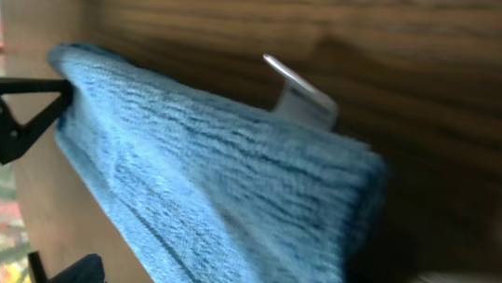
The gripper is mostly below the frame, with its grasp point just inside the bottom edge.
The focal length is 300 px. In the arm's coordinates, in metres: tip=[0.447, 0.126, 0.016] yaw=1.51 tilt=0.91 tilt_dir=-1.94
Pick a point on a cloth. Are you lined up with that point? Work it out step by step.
Cloth: at (237, 192)
Spot straight below the gripper: (233, 265)
Gap right in the picture ≈ 0.008 m
Gap up in the picture ≈ 0.029 m
Picture right, in the arm's axes = (cos(yaw), sin(yaw)) = (cos(1.51), sin(1.51)) = (0.061, 0.998)
Picture up, in the arm's axes = (-sin(yaw), cos(yaw)) = (-0.998, 0.061)
Move = gap right * picture right + gap up * picture up = 0.008 * (0.061, 0.998) + 0.029 * (-0.998, 0.061) = (-0.028, 0.010) m
Goal = tip + move = (0.447, 0.126) + (-0.028, 0.010) = (0.419, 0.136) m
Length of the move = sqrt((-0.028)^2 + 0.010^2) = 0.030 m
Lined up (within 0.02 m)? 0.030 >= 0.02, so no
